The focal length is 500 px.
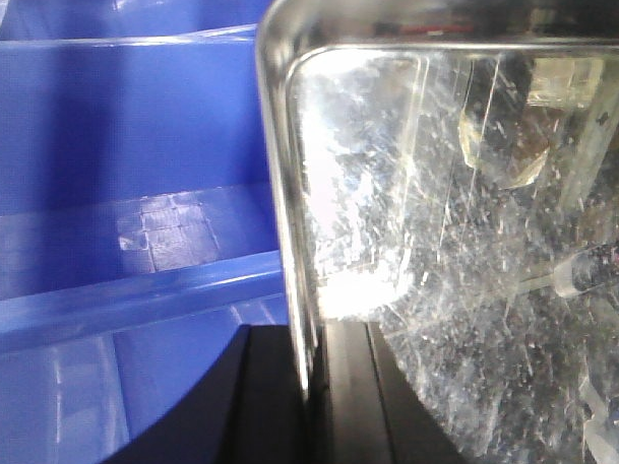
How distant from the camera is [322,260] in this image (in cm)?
17.1

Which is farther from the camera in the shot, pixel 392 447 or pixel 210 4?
pixel 210 4

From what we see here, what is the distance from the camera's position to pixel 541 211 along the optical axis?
21.2cm

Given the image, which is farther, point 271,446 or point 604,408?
point 604,408

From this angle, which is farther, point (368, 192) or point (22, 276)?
point (22, 276)

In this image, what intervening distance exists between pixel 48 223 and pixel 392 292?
420 millimetres

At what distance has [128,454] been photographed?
0.070 metres

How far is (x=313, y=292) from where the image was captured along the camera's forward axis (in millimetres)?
165

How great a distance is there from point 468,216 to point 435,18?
7.9cm

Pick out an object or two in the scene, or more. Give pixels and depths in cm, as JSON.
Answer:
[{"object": "blue bins", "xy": [119, 192], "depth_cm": 51.8}]

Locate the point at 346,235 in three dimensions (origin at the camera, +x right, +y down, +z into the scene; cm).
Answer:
(1.3, 0.1, 17.6)

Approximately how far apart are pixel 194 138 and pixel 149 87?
7.3 cm

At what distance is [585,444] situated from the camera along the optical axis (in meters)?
0.185

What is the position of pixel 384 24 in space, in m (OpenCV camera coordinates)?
(0.029, -0.079, 0.190)

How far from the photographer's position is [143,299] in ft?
0.823

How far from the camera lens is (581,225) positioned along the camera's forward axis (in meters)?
0.220

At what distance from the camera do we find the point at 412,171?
19.4 cm

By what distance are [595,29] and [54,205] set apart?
0.470 meters
